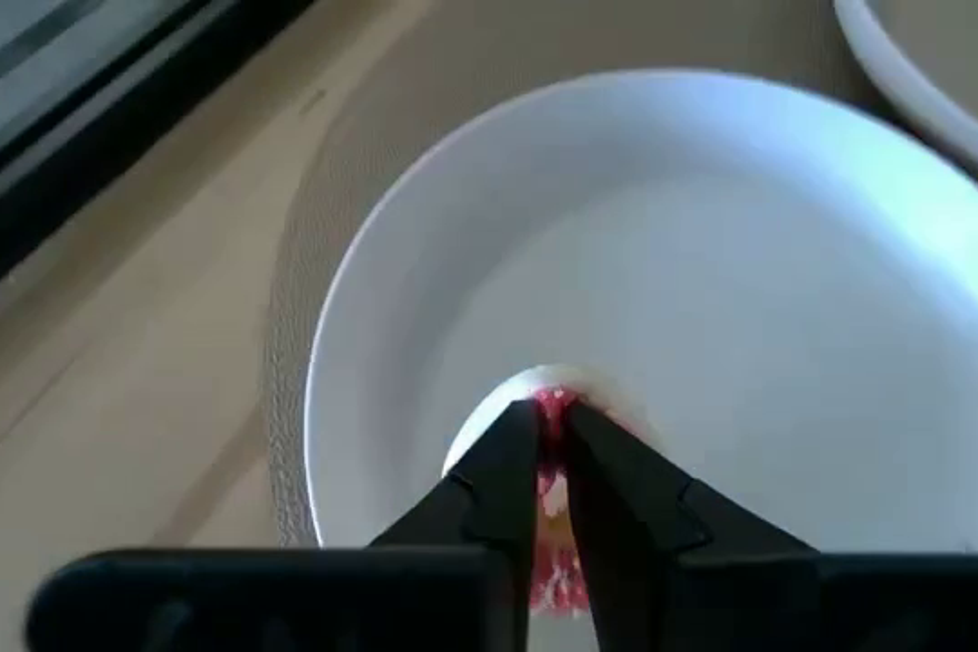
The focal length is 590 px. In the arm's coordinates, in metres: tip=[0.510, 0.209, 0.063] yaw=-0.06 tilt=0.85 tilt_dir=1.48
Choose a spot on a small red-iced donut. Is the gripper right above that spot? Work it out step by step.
Small red-iced donut: at (553, 397)
Going straight down, the gripper lands at: (541, 494)
Offset right in the picture ≈ -0.001 m
Offset up in the picture ≈ 0.007 m
Picture right, in the arm's axes = (cos(yaw), sin(yaw)) = (cos(-0.06), sin(-0.06)) = (0.998, -0.060)
Picture up, in the arm's axes = (-sin(yaw), cos(yaw)) = (0.060, 0.998)
Move = offset right · picture right + offset up · picture up = -0.001 · (0.998, -0.060) + 0.007 · (0.060, 0.998) = (-0.001, 0.007) m
Goal = tip + move = (0.510, 0.209) + (-0.001, 0.007) = (0.509, 0.216) m
Distance to move = √((-0.001)² + 0.007²) = 0.007 m
Lined up (within 0.02 m)? 0.007 < 0.02, so yes
